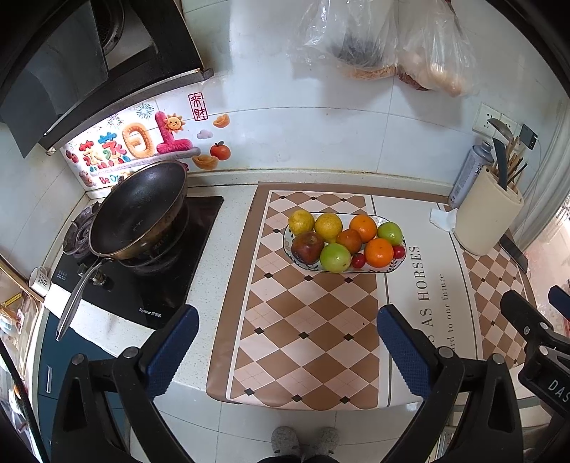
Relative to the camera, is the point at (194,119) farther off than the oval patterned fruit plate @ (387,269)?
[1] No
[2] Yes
[2] Yes
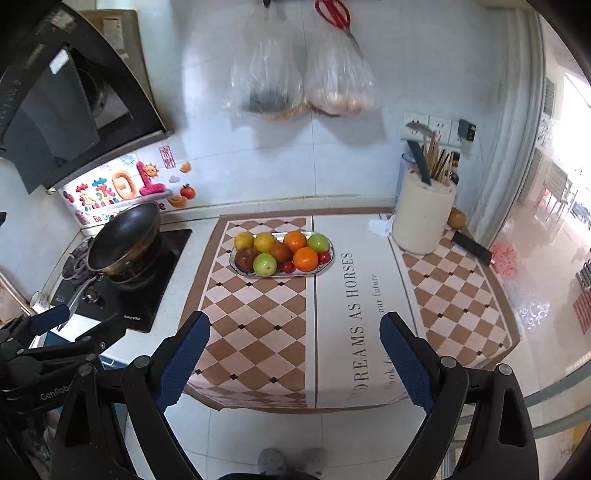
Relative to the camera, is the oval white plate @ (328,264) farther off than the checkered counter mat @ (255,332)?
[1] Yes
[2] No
[1] Yes
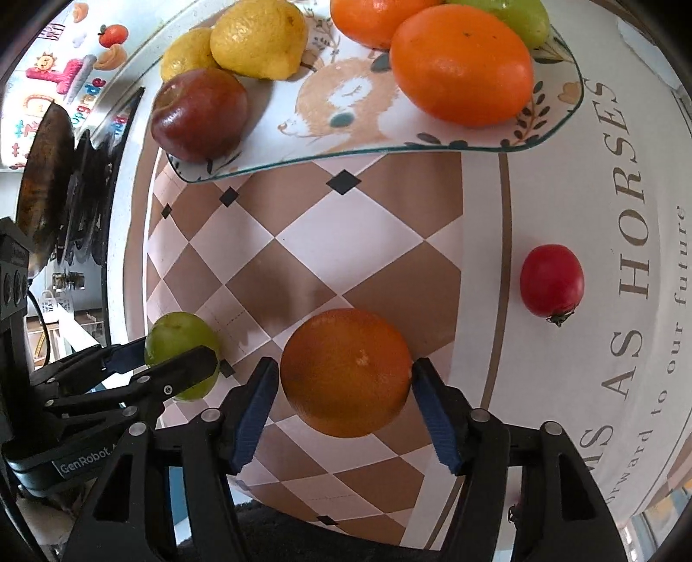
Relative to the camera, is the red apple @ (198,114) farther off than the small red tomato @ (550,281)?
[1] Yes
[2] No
[1] Yes
